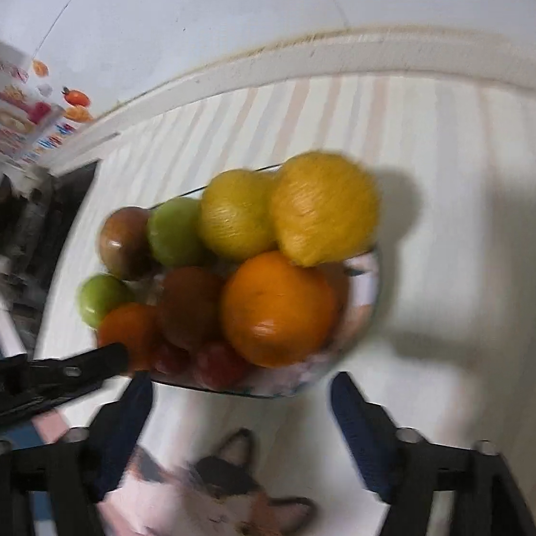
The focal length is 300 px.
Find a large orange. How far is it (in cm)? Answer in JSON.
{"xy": [276, 308], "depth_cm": 14.1}
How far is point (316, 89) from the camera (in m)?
0.230
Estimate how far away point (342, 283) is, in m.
0.159
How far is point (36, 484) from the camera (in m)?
0.057
